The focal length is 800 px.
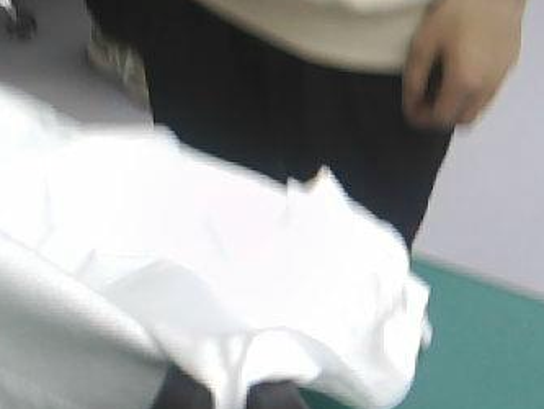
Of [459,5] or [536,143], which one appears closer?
[459,5]

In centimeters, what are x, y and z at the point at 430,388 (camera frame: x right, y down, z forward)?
(9.0, 10.5, 46.7)

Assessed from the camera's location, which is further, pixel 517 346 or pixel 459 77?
pixel 459 77

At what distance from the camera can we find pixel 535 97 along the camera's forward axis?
177.3 centimetres

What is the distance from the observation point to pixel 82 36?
1.81 meters

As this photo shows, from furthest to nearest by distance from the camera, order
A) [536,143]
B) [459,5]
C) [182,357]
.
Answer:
[536,143], [459,5], [182,357]

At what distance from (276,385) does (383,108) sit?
63.2cm

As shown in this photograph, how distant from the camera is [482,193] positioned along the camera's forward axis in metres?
1.60

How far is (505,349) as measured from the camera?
0.49 m

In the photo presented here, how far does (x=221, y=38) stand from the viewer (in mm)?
737

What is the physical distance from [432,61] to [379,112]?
0.288ft

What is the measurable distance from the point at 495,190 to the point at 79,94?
87.4cm

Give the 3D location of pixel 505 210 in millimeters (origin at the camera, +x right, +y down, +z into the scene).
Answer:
(443, 11, 1575)

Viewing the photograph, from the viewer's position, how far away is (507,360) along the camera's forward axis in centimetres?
48.2

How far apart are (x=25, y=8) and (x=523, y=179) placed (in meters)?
1.15

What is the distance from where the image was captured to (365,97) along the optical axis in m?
0.71

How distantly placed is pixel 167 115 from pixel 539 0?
139.0 centimetres

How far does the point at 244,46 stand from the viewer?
2.388ft

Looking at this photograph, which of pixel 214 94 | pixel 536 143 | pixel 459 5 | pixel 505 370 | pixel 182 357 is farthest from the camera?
pixel 536 143

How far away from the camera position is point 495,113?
1.74 metres

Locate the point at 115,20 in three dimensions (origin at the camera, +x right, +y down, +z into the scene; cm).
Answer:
(-30.7, -36.0, 156.6)

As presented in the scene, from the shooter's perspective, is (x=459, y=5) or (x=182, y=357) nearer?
(x=182, y=357)

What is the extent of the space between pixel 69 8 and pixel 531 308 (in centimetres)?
159.1
